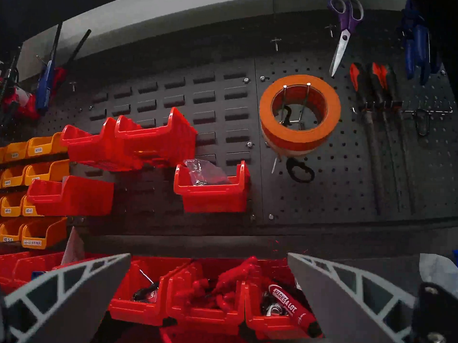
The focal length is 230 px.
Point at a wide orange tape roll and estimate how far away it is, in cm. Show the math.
Location: (323, 101)
Opposite edges: (260, 120), (340, 108)
Size in pixels = √((340 - 260)² + (120 - 108)²) = 81 px
Real size ≈ 11.5 cm
Depth = focal length × real size / size in pixels = 230 × 11.5 / 81 = 32.7 cm
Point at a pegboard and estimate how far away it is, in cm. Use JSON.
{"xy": [212, 94], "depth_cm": 51.9}
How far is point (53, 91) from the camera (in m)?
0.549
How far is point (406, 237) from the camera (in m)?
0.394
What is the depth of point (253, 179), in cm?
47.9
